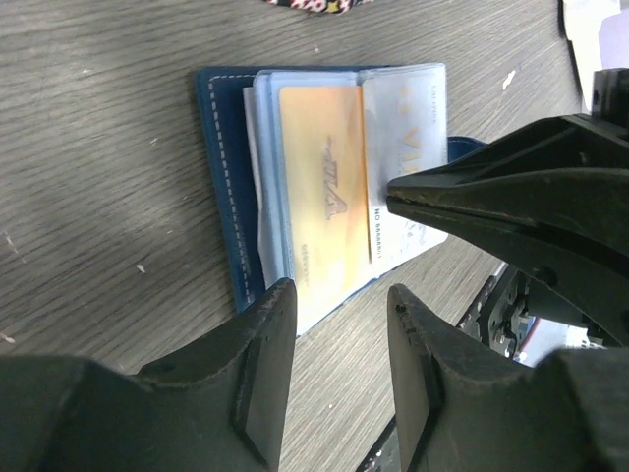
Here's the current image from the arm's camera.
### From the camera, how far is the gold card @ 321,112? Answer in a sentence.
From the look of it, the gold card is 155 mm from the camera.

### Hey, is the hand aimed at the gold card to within about 22 mm? (yes/no)
no

### Is the card holder @ 223,81 still farther away than 10 mm along the line the tool tip is pointing? (yes/no)
yes

